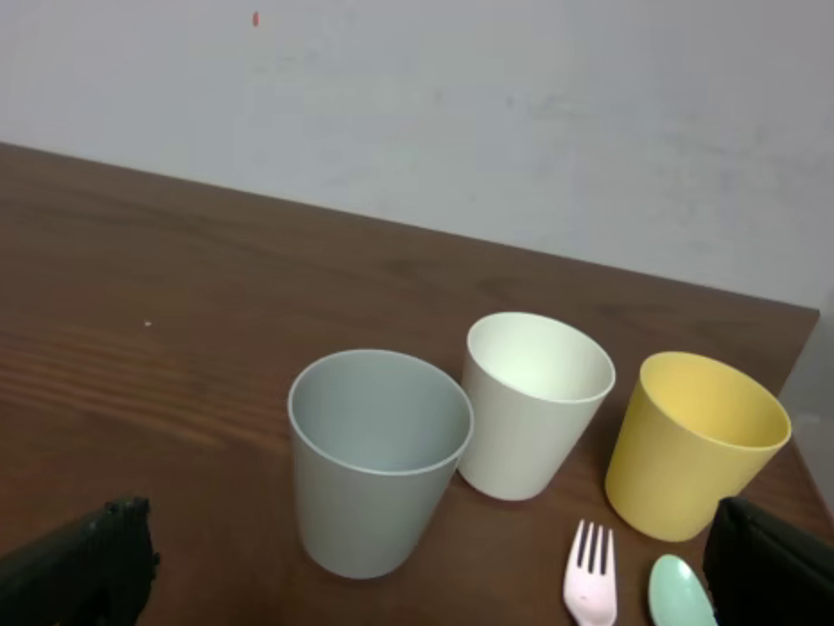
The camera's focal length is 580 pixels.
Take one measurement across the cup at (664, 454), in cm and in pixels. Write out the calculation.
True span ≈ 10.3 cm
Endpoints: (613, 508), (742, 373)
Span in the image = √((742 - 613)² + (508 - 373)²) = 187 px
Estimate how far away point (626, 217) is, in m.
0.59
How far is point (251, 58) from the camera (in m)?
0.54
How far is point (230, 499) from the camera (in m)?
0.29
